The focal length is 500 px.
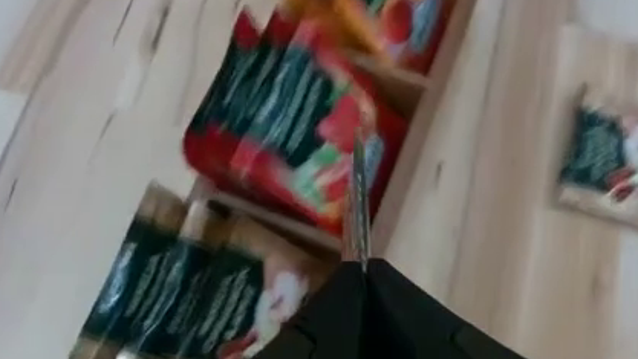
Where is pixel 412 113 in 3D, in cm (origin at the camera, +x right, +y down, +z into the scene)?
(4.2, -2.9, 22.5)

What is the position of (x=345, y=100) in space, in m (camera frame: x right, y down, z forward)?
(0.010, -0.032, 0.200)

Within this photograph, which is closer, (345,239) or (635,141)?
(345,239)

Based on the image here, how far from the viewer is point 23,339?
220 millimetres

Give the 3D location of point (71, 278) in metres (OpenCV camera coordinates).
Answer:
(-0.116, 0.047, 0.229)

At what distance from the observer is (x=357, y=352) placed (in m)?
0.067

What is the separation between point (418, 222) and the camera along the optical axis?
240 millimetres

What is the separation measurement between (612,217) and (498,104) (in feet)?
0.259

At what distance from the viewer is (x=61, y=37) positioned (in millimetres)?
267

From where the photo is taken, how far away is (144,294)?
16.4cm

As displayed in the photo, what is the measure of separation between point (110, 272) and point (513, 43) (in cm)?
23.0

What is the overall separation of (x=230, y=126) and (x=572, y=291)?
176 mm

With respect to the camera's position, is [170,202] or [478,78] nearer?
[170,202]

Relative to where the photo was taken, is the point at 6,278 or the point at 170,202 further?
the point at 6,278

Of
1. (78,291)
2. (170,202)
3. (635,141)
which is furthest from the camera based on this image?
(635,141)

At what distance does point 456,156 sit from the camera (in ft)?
0.821

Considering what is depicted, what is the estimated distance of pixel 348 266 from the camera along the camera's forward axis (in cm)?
10.2

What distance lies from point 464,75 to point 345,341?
8.78 inches

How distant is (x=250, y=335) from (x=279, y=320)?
0.54 inches

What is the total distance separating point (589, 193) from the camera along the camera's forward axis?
0.243 meters

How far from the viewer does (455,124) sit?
0.256 meters

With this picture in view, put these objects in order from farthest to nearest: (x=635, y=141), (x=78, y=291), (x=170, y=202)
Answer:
(x=635, y=141), (x=78, y=291), (x=170, y=202)

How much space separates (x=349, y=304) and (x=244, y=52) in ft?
0.435
